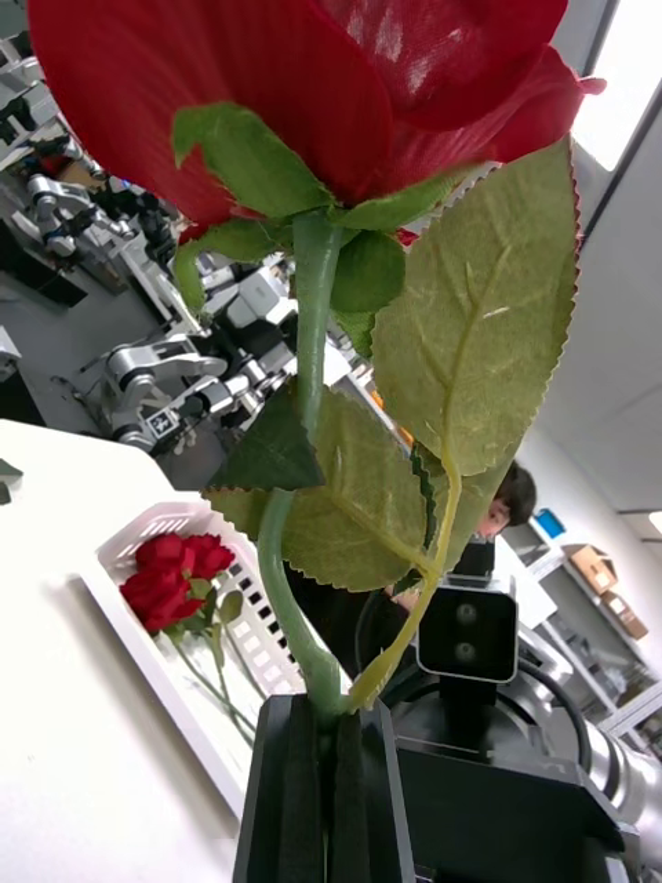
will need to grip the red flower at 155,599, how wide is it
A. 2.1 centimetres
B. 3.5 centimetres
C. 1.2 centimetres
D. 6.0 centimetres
D
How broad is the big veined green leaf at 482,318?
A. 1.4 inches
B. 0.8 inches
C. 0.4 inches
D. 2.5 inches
A
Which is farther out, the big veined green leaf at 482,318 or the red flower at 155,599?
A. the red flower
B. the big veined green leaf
A
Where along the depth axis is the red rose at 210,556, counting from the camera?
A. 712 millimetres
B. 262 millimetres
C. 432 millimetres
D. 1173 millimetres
A
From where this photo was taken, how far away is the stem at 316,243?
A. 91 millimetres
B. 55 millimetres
A
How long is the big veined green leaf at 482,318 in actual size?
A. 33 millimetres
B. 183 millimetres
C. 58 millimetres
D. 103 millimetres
C
